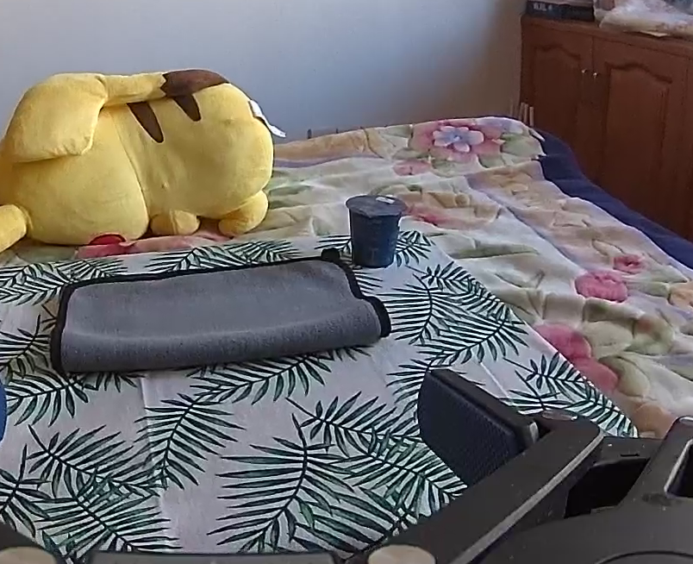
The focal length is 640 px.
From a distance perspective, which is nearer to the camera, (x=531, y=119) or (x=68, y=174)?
(x=68, y=174)

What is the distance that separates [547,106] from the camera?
6.254 feet

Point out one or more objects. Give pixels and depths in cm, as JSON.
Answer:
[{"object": "leaf-print bed", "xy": [254, 458], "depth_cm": 41.9}, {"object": "folded grey microfibre towel", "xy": [217, 313], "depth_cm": 57.7}]

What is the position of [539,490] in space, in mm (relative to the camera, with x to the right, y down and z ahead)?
(27, 28, 80)

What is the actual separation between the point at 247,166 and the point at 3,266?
0.33 metres

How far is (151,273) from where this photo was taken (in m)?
0.67

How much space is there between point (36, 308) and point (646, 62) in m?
1.50

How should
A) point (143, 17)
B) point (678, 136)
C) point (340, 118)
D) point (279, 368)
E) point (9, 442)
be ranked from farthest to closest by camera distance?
point (340, 118), point (143, 17), point (678, 136), point (279, 368), point (9, 442)

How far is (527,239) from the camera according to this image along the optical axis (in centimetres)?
84.0

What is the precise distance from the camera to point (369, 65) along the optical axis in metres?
1.84

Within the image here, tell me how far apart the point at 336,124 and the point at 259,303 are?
54.44 inches

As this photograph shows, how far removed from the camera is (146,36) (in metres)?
1.61

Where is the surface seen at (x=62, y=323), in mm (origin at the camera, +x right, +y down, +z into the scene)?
(-248, 40, 526)

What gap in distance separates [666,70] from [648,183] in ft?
0.96

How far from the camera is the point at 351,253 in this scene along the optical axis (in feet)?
2.36

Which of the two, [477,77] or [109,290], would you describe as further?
[477,77]

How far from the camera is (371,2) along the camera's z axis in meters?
1.76

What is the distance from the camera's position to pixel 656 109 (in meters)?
1.45
